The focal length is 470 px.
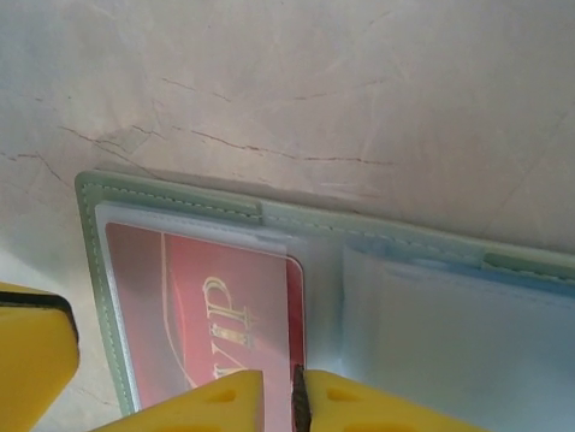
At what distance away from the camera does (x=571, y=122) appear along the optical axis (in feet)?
0.228

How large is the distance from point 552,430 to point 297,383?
0.046 metres

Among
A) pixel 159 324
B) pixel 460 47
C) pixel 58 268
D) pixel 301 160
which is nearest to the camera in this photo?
pixel 460 47

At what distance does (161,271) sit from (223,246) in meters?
0.022

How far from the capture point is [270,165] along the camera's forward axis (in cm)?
9.7

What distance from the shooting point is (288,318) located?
0.101m

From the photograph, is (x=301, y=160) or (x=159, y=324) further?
(x=159, y=324)

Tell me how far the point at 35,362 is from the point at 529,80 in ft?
0.346

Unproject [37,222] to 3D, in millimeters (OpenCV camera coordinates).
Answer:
(-79, 2, 146)

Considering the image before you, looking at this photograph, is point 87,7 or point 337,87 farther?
point 87,7

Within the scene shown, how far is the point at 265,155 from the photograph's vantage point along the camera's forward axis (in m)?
0.097

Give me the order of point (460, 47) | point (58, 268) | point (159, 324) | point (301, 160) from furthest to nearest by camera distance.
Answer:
1. point (58, 268)
2. point (159, 324)
3. point (301, 160)
4. point (460, 47)

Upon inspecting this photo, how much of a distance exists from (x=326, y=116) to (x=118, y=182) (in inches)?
2.43

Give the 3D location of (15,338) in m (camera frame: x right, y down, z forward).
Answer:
(-0.055, 0.025, 0.093)

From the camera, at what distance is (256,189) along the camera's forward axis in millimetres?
101

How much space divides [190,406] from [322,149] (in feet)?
0.166

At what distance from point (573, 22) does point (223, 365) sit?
9.7 centimetres

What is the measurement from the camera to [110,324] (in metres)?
0.144

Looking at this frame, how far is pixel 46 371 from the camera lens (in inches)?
3.92

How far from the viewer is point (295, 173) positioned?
95 mm

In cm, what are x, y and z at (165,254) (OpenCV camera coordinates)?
(-2.9, 0.9, 11.2)

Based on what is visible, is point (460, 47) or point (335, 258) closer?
point (460, 47)

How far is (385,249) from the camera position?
0.090 meters
